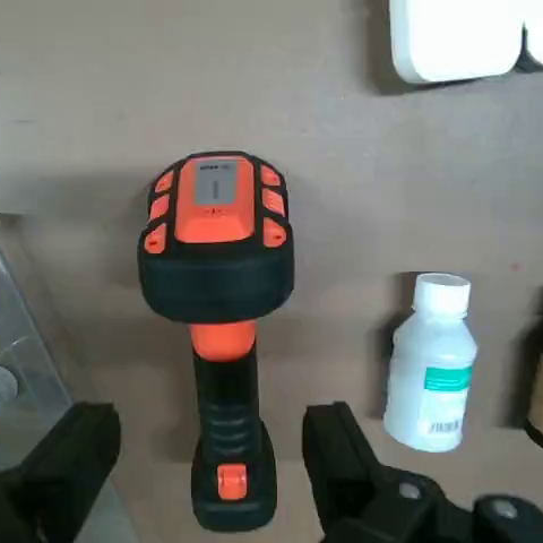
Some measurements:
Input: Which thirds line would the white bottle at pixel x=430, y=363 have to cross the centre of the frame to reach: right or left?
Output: Left
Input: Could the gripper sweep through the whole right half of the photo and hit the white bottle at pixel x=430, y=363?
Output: Yes
